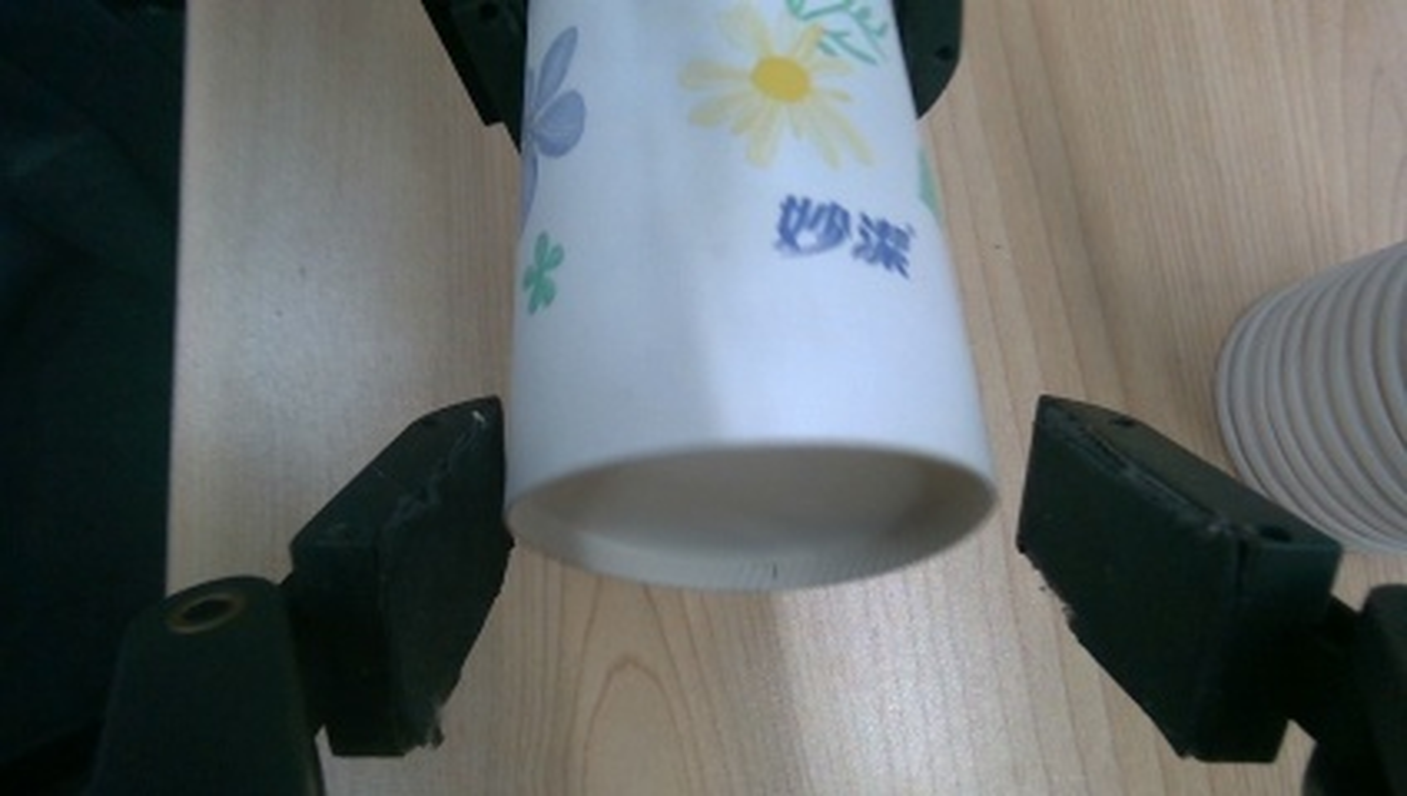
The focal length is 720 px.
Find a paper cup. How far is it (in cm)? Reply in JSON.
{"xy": [748, 439], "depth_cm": 6.8}
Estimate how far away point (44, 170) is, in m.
0.212
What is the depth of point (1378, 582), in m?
0.180
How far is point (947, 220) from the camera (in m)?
0.192
